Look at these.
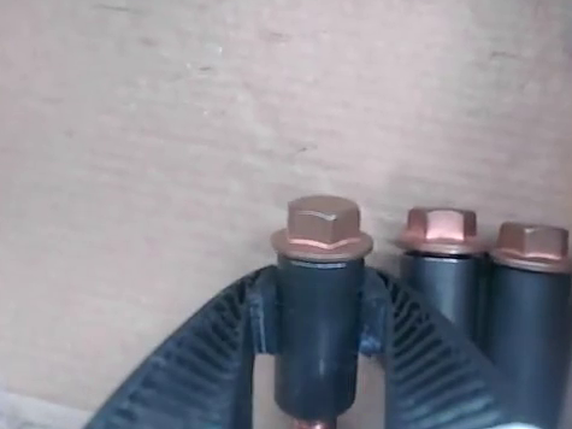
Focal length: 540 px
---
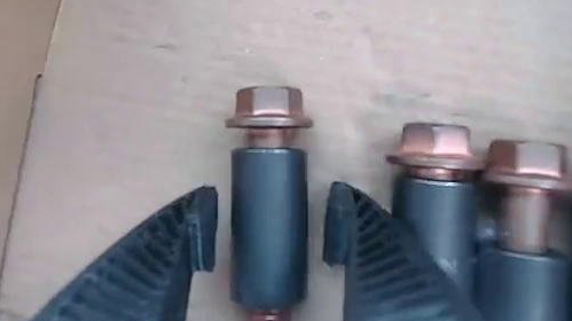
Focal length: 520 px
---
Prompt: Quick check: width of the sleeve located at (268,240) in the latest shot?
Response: 19 mm.

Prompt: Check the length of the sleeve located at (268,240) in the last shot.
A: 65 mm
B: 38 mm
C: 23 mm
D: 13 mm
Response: B

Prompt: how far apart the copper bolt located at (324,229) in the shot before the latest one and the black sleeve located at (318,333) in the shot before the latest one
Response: 22 mm.

